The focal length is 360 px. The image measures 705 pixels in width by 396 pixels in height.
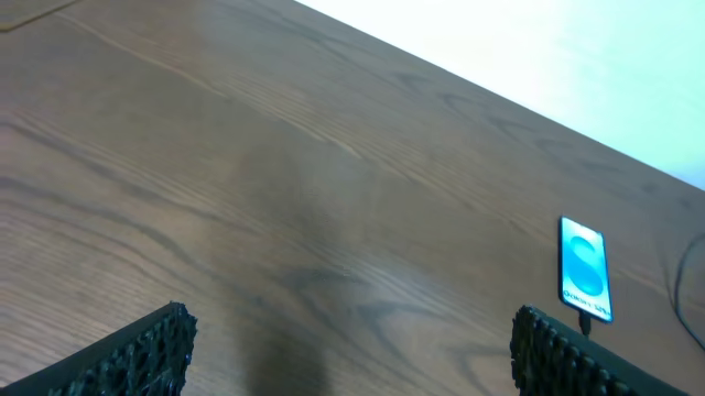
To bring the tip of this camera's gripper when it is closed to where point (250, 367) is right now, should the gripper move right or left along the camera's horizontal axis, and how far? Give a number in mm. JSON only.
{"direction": "left", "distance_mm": 98}

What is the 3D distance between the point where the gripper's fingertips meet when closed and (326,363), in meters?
0.289

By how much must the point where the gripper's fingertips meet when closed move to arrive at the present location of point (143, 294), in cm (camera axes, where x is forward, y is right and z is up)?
(24.5, -20.3, -5.9)

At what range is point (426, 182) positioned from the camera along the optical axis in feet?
1.757

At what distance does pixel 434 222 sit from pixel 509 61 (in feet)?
1.303

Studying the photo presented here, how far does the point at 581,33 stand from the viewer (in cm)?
61.7

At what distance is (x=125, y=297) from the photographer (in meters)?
0.334

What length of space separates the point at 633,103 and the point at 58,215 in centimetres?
91.3

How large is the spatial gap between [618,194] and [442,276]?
449 mm

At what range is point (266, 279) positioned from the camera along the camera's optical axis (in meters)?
0.382

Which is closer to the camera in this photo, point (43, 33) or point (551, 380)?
point (551, 380)

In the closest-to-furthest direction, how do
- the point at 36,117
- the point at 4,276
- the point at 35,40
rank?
the point at 4,276 < the point at 36,117 < the point at 35,40

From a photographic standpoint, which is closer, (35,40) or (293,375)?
(293,375)

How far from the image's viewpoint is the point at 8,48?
18.03 inches

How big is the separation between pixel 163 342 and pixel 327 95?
0.543 metres

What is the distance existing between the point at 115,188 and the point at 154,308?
14.9cm

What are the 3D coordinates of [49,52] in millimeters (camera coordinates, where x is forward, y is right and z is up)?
(474, -412, 195)

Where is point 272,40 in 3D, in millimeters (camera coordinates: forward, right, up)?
(630, -148, 279)

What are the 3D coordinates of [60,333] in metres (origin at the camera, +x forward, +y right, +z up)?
(0.305, -0.255, -0.117)

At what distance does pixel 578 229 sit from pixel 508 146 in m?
0.183

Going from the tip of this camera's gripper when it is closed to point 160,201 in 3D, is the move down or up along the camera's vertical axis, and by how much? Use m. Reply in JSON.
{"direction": "up", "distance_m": 0.029}

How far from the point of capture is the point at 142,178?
40.8 centimetres

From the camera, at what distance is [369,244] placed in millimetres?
445

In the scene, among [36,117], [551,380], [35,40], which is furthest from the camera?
[35,40]

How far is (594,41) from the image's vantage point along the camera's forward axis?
62.0 centimetres

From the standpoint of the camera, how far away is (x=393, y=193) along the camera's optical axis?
50.4 centimetres
